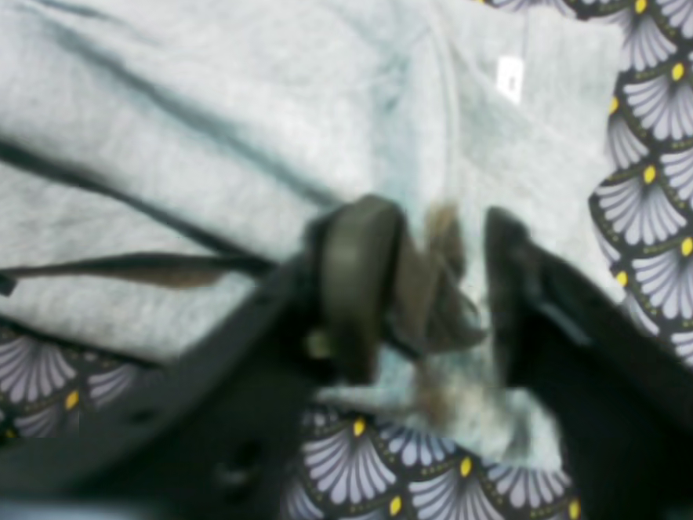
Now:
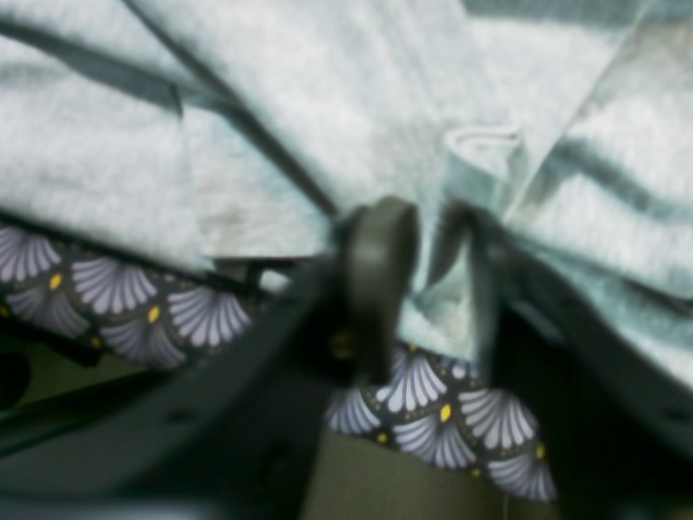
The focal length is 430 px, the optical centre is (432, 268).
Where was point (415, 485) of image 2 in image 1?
hidden
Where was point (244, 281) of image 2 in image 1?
out of view
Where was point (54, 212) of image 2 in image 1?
out of view
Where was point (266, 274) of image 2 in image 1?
out of view
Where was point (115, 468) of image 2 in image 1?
on the gripper
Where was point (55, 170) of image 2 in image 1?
out of view
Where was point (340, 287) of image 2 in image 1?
on the gripper
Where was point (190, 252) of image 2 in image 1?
out of view
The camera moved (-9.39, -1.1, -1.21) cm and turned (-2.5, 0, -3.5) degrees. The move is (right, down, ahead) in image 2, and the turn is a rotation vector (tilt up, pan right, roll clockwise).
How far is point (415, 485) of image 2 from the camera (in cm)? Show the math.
Same point in image 1: hidden, so can't triangulate
Estimated depth ~ 80.4 cm
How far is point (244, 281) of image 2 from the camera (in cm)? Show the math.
Same point in image 1: out of view, so can't triangulate
Estimated depth ~ 15.6 cm
